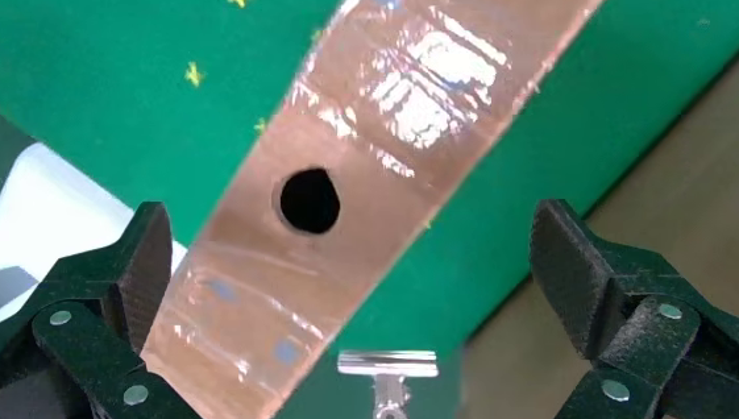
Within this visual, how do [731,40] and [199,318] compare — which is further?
[731,40]

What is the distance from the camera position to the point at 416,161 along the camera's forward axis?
0.491 feet

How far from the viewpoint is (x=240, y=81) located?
1.254ft

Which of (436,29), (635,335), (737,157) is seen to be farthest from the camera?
(737,157)

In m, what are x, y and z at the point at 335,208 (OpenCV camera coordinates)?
(-0.010, 0.000, 0.159)

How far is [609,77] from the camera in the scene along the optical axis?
377mm

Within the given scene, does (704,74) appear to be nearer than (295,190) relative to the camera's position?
No

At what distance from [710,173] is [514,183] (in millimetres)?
122

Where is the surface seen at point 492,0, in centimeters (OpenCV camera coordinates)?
(2.8, -4.9, 13.6)

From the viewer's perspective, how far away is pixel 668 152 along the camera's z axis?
0.371 metres

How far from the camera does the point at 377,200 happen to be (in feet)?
0.506

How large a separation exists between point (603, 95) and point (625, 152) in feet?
0.135

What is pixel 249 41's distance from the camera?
371mm

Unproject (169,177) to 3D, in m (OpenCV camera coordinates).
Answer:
(-0.150, -0.024, 0.417)

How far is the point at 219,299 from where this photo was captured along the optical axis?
0.169 meters

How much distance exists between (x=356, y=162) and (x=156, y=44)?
289mm

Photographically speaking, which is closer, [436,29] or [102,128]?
[436,29]

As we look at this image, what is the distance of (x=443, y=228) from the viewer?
1.412ft

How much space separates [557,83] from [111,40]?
305 mm

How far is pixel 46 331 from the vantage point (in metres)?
0.093

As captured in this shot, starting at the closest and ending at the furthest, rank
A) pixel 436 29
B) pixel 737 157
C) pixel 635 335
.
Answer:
pixel 635 335 → pixel 436 29 → pixel 737 157

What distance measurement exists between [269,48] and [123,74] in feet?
0.367

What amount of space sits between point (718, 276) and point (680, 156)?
0.112 m
